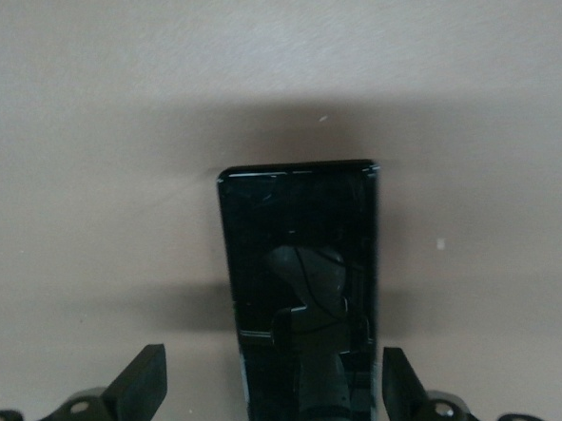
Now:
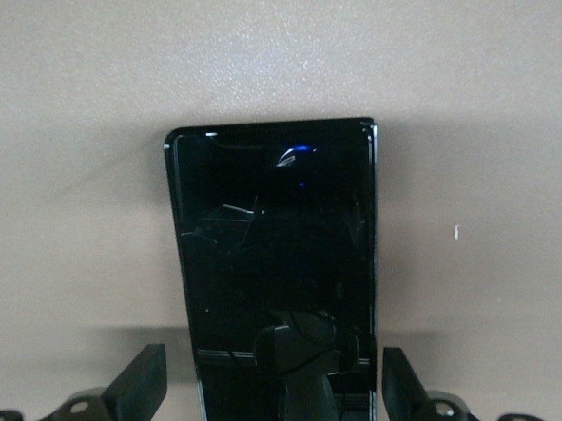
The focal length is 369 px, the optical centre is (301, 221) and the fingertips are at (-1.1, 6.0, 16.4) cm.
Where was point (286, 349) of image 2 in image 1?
[302, 330]
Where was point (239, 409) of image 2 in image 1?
[272, 378]
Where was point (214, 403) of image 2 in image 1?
[253, 375]
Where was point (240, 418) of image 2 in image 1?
[273, 385]
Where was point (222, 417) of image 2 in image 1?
[259, 386]
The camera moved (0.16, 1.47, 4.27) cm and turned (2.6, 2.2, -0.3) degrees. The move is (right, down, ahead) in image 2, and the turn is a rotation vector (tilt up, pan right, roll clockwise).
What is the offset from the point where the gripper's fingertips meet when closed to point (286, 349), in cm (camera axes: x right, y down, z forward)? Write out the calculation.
Match in image 1: (302, 330)
Lens distortion: small
Corrected for the turn = (302, 330) rotated by (-2.6, -2.2, 0.3) degrees = (287, 349)
Shift in x = 287 - 286 = 1 px, too small to triangulate
Estimated depth ≈ 13.6 cm
Right of the camera = (x - centre x) · depth / focal length = (286 - 301) · 13.6 / 369 = -0.6 cm
Down from the camera = (y - centre y) · depth / focal length = (349 - 221) · 13.6 / 369 = 4.7 cm
From the fingertips = (right, down, depth) - fingertips = (-0.6, 4.7, 13.6) - (-1.1, 6.0, 16.4) = (0.5, -1.3, -2.8) cm
Between the fingers? maybe
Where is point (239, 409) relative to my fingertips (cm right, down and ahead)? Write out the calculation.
Match in image 1: (272, 378)
Lens distortion: small
Corrected for the turn = (272, 378) rotated by (-2.6, -2.2, 0.3) degrees = (256, 399)
Shift in x = 256 - 239 = 17 px
Pixels from centre = 256 - 301 = -45 px
Depth = (focal length · move right - pixels from centre · move ahead) / shift = (369 · 0.16 - (-45) · 4.27) / 17 = (59.04 - (-192.15)) / 17 = 251.19 / 17 = 14.8 cm
Right of the camera = (x - centre x) · depth / focal length = (239 - 301) · 14.8 / 369 = -2.5 cm
Down from the camera = (y - centre y) · depth / focal length = (409 - 221) · 14.8 / 369 = 7.5 cm
From the fingertips = (right, down, depth) - fingertips = (-2.5, 7.5, 14.8) - (-1.1, 6.0, 16.4) = (-1.4, 1.5, -1.6) cm
Between the fingers? maybe
